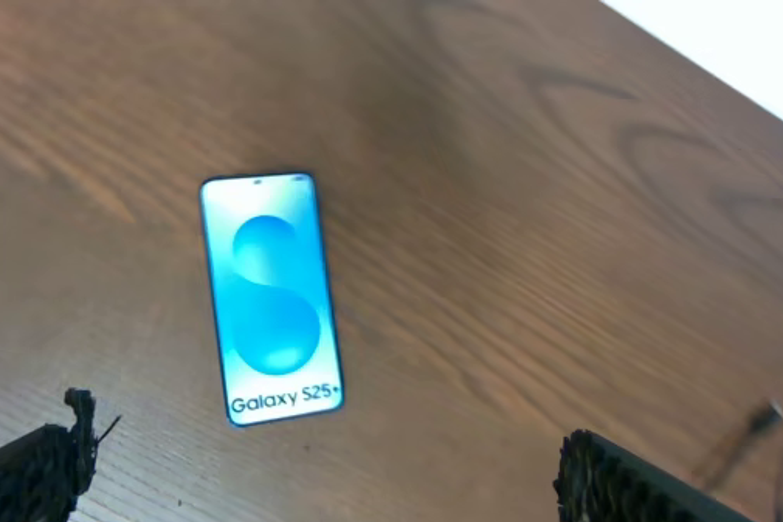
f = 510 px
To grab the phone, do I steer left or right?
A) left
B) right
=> A
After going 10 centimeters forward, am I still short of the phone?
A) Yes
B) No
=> A
